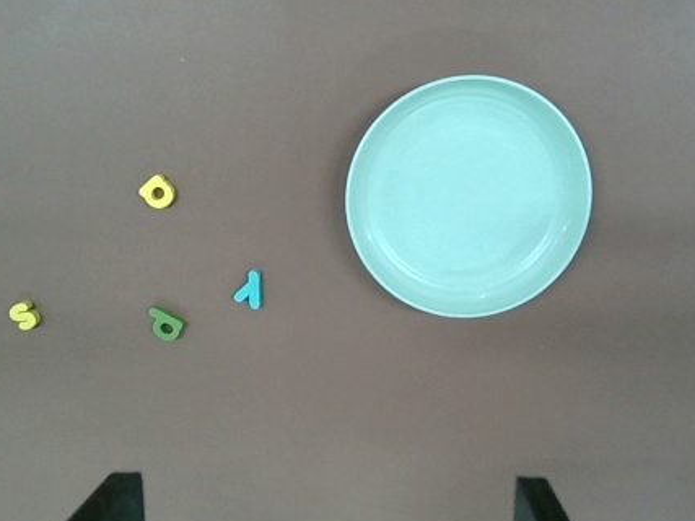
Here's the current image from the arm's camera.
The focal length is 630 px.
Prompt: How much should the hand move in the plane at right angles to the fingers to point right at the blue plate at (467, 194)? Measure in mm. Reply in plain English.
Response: The move is 91 mm right and 73 mm up.

